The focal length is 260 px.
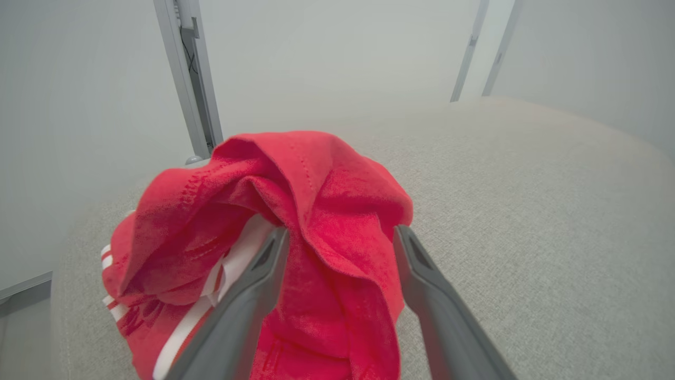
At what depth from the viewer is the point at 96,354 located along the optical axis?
0.461 ft

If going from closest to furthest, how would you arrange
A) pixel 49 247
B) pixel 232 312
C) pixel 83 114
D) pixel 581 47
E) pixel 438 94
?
1. pixel 232 312
2. pixel 83 114
3. pixel 49 247
4. pixel 581 47
5. pixel 438 94

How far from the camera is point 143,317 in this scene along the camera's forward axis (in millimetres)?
138

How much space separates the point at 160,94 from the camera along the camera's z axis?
49.2cm

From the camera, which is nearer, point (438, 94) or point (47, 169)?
point (47, 169)

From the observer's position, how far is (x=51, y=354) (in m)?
0.15

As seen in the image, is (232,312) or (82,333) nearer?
(232,312)

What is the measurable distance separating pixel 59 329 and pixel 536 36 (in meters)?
1.22

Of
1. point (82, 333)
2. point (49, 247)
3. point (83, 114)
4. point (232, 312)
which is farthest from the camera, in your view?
point (49, 247)

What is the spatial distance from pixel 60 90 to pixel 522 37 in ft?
4.02

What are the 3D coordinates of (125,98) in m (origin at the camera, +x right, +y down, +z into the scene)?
(-0.379, -0.164, 0.460)

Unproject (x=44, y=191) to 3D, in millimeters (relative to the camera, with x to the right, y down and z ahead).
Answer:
(-521, 3, 444)

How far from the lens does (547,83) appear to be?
840 millimetres

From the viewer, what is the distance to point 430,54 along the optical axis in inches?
38.34

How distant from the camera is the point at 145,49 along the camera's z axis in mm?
443

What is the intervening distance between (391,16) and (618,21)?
61.7 cm

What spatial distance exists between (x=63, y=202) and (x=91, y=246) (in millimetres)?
419

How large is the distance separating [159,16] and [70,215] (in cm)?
41.2

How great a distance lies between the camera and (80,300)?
16.8 cm

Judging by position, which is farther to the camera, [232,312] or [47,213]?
[47,213]

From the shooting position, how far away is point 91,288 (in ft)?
0.56

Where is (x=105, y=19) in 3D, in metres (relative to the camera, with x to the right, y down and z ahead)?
(-0.360, -0.267, 0.389)
